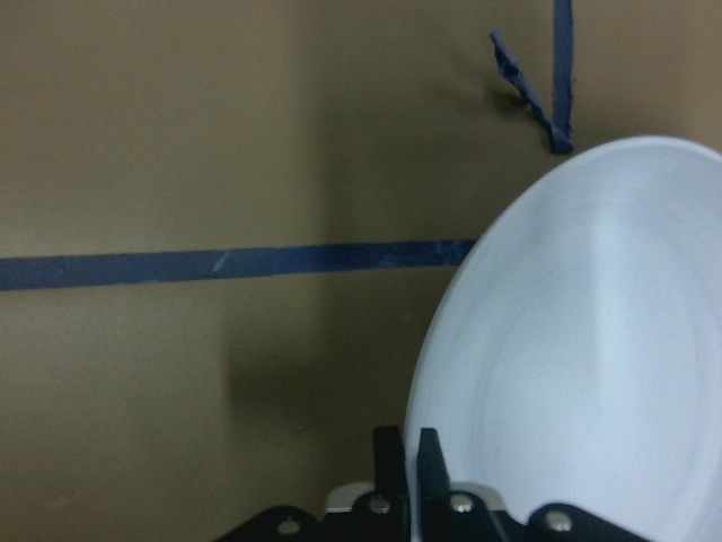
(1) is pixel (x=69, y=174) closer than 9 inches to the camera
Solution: yes
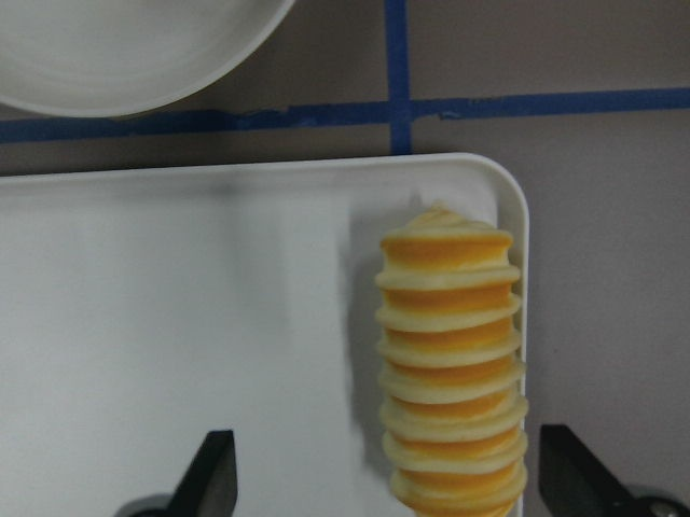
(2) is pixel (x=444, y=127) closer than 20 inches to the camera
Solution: yes
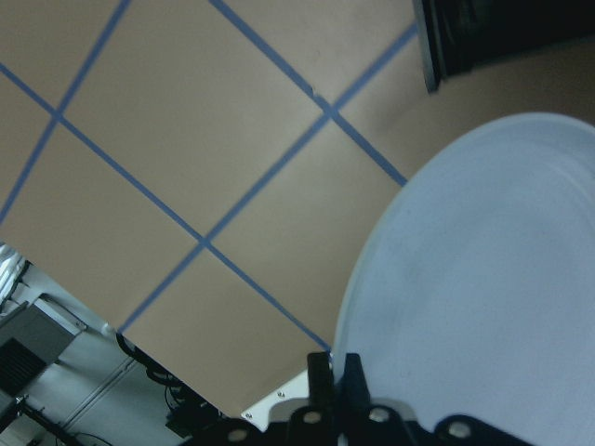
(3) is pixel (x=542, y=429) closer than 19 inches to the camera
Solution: yes
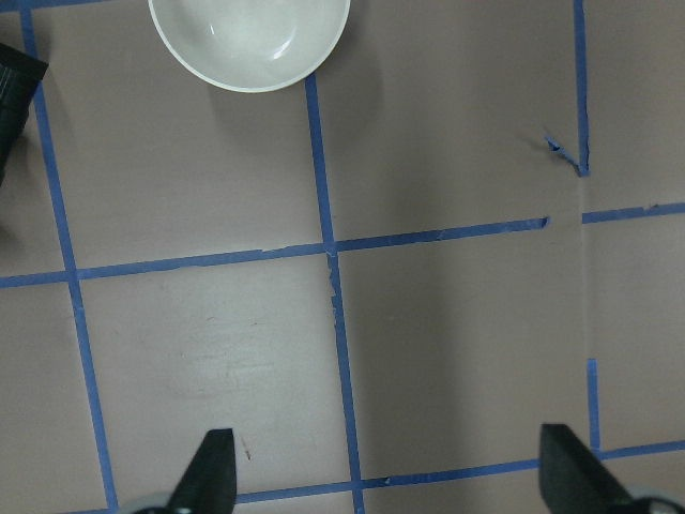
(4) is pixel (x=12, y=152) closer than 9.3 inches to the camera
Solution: no
